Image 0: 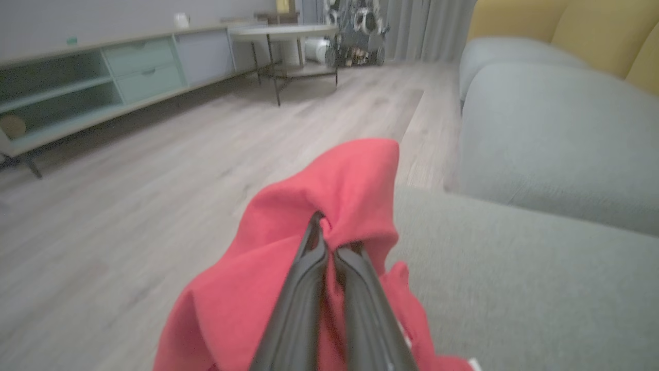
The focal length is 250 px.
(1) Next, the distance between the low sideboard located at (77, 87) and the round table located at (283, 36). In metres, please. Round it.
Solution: 1.1
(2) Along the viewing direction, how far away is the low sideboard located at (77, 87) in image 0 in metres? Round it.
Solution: 1.2
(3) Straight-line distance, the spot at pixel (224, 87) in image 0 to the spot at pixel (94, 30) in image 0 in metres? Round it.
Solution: 1.0
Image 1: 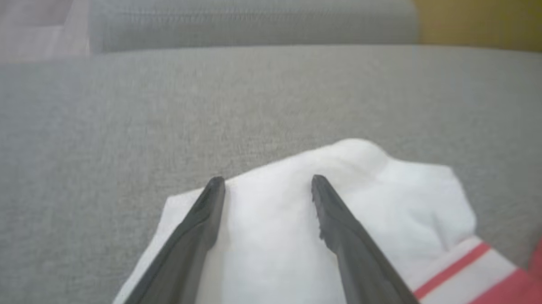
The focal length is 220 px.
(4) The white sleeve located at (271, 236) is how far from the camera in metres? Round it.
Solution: 0.1
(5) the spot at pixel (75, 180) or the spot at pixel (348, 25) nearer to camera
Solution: spot at pixel (75, 180)
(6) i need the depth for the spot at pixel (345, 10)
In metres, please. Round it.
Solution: 0.3
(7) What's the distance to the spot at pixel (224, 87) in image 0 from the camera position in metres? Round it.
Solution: 2.3
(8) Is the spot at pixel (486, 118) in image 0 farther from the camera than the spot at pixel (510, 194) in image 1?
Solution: yep
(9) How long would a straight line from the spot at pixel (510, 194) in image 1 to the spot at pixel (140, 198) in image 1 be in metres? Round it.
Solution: 0.2
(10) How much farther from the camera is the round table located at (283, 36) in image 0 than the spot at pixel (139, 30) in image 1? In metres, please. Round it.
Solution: 1.3
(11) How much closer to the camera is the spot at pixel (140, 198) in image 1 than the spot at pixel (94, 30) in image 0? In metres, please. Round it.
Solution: 1.3
